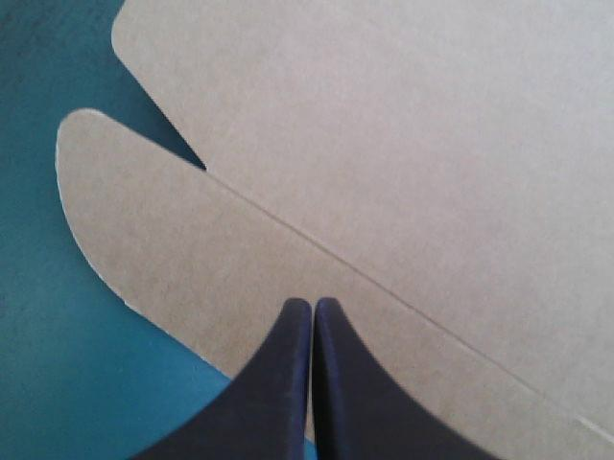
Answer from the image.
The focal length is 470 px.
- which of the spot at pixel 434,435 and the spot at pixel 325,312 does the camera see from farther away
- The spot at pixel 325,312
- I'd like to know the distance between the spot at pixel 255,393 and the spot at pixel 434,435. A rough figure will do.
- 1 inch
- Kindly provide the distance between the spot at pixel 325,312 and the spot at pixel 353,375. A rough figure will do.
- 1 inch
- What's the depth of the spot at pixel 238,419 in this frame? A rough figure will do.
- 3 inches
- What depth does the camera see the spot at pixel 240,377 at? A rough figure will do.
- 3 inches
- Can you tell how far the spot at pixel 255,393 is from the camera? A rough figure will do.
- 3 inches
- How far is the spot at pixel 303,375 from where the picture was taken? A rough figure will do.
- 3 inches
